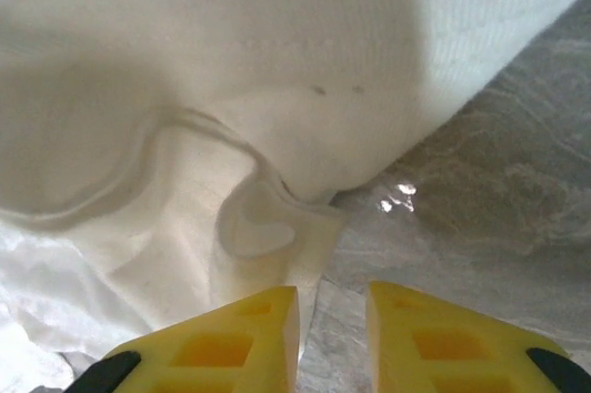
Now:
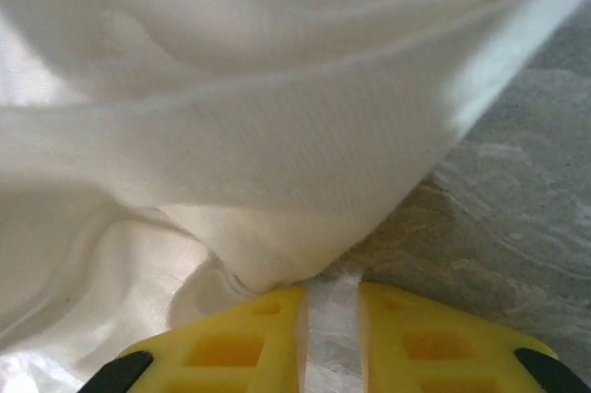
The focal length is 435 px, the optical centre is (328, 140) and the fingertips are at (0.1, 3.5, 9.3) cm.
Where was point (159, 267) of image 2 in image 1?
[200, 180]
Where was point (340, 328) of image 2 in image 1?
[374, 246]
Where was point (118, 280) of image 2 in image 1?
[162, 188]
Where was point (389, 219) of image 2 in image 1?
[446, 125]
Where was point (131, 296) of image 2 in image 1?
[166, 212]
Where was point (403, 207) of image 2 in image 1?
[466, 111]
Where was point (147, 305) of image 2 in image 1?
[180, 222]
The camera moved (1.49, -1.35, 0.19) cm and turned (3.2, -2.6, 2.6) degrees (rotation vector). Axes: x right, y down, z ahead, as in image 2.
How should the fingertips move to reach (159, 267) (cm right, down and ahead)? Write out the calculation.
Match in image 1: (200, 180)
Lens distortion: small
Corrected for the turn = (200, 180) rotated by (-3.2, 2.6, -2.6) degrees = (223, 209)
Parallax in x = 223 - 159 = 64 px
Pixels from centre = 223 - 328 = -105 px
Depth = (focal length * move right - pixels from centre * move ahead) / parallax = (435 * 1.49 - (-105) * 0.19) / 64 = (648.15 - (-19.95)) / 64 = 668.1 / 64 = 10.4 cm
Right of the camera = (x - centre x) * depth / focal length = (159 - 328) * 10.4 / 435 = -4.0 cm
Down from the camera = (y - centre y) * depth / focal length = (267 - 140) * 10.4 / 435 = 3.0 cm
Offset = (right, down, depth) - fingertips = (-4.0, 3.0, 10.4) - (0.1, 3.5, 9.3) = (-4.1, -0.5, 1.1) cm
Is that point where the fingertips would close? maybe
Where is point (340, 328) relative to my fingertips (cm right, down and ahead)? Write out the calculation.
Match in image 1: (374, 246)
Lens distortion: small
Corrected for the turn = (374, 246) rotated by (-3.2, 2.6, -2.6) degrees = (400, 270)
Parallax in x = 400 - 340 = 60 px
Pixels from centre = 400 - 328 = 72 px
Depth = (focal length * move right - pixels from centre * move ahead) / parallax = (435 * 1.49 - 72 * 0.19) / 60 = (648.15 - 13.68) / 60 = 634.47 / 60 = 10.6 cm
Right of the camera = (x - centre x) * depth / focal length = (340 - 328) * 10.6 / 435 = 0.3 cm
Down from the camera = (y - centre y) * depth / focal length = (328 - 140) * 10.6 / 435 = 4.6 cm
Offset = (right, down, depth) - fingertips = (0.3, 4.6, 10.6) - (0.1, 3.5, 9.3) = (0.2, 1.1, 1.3) cm
Is that point where the fingertips would close? maybe
